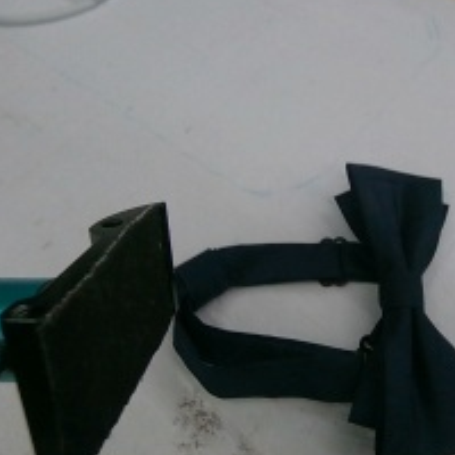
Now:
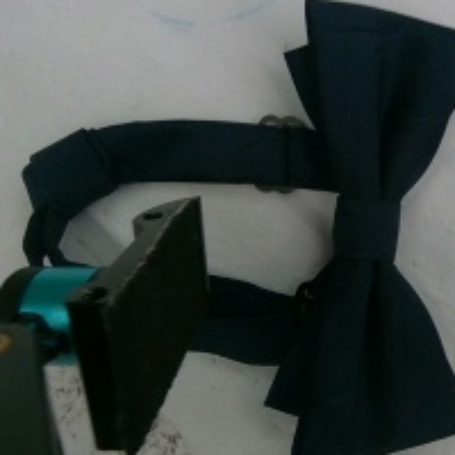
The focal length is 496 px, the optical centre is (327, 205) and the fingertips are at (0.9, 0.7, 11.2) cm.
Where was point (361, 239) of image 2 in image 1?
[400, 294]
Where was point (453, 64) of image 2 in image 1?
[438, 198]
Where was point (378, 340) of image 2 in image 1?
[424, 365]
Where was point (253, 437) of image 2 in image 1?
out of view
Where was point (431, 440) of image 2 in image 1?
out of view
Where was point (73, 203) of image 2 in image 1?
[202, 297]
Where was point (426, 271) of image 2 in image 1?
[447, 328]
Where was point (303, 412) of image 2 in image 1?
[379, 422]
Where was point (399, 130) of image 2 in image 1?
[412, 232]
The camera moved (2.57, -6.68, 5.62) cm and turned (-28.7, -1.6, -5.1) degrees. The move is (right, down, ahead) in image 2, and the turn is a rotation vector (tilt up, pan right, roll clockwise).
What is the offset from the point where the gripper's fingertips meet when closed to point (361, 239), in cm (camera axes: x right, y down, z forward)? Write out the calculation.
In image 1: (400, 294)
Lens distortion: small
Corrected for the turn = (400, 294) rotated by (28.7, 1.6, 5.1) degrees = (420, 46)
Shift in y = 46 − 239 = -193 px
Pixels from centre = 46 − 205 = -159 px
Depth = (focal length × move down − pixels from centre × move ahead) ÷ shift = (496 × (-6.68) − (-159) × 5.62) ÷ (-193) = (-3313.28 − (-893.58)) ÷ (-193) = -2419.7 ÷ (-193) = 12.5 cm
Right of the camera = (x − centre x) × depth ÷ focal length = (361 − 327) × 12.5 ÷ 496 = 0.9 cm
Down from the camera = (y − centre y) × depth ÷ focal length = (239 − 205) × 12.5 ÷ 496 = 0.9 cm
From the fingertips = (right, down, depth) − fingertips = (0.9, 0.9, 12.5) − (0.9, 0.7, 11.2) = (0.0, 0.2, 1.3) cm
Between the fingers? maybe
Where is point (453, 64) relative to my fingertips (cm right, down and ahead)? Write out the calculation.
In image 1: (438, 198)
Lens distortion: small
Corrected for the turn = (438, 198) rotated by (28.7, 1.6, 5.1) degrees = (483, -63)
Shift in y = -63 − 64 = -127 px
Pixels from centre = -63 − 205 = -268 px
Depth = (focal length × move down − pixels from centre × move ahead) ÷ shift = (496 × (-6.68) − (-268) × 5.62) ÷ (-127) = (-3313.28 − (-1506.16)) ÷ (-127) = -1807.12 ÷ (-127) = 14.2 cm
Right of the camera = (x − centre x) × depth ÷ focal length = (453 − 327) × 14.2 ÷ 496 = 3.6 cm
Down from the camera = (y − centre y) × depth ÷ focal length = (64 − 205) × 14.2 ÷ 496 = -4.0 cm
From the fingertips = (right, down, depth) − fingertips = (3.6, -4.0, 14.2) − (0.9, 0.7, 11.2) = (2.7, -4.7, 3.0) cm
Between the fingers? no
